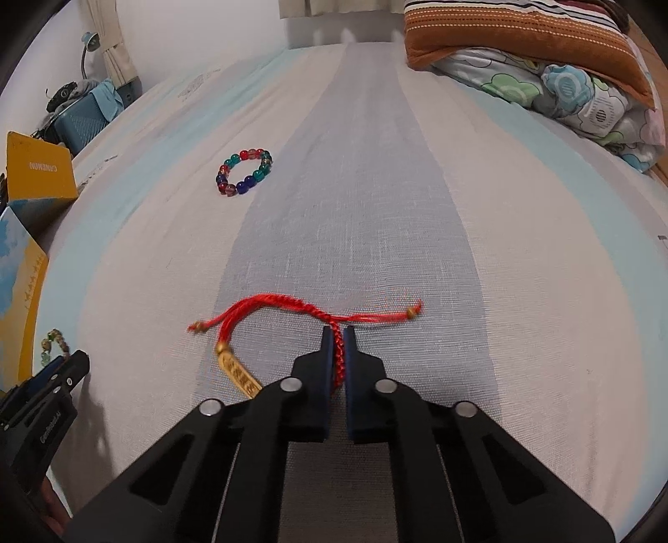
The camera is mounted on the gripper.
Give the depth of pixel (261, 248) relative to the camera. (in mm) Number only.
156
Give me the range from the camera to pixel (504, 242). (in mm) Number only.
147
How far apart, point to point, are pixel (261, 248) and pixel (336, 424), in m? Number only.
0.111
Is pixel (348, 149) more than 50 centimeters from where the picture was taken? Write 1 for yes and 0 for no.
0
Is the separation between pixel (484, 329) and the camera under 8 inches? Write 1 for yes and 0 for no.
1
